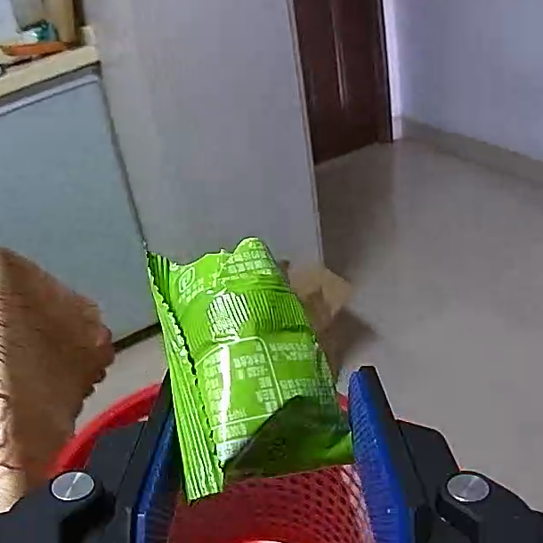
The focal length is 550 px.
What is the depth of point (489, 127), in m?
2.017
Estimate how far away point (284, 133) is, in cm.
108.4
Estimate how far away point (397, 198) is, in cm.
194.7
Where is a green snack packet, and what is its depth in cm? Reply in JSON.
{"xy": [254, 388], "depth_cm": 9.9}
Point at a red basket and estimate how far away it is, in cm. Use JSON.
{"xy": [308, 521], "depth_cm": 38.6}
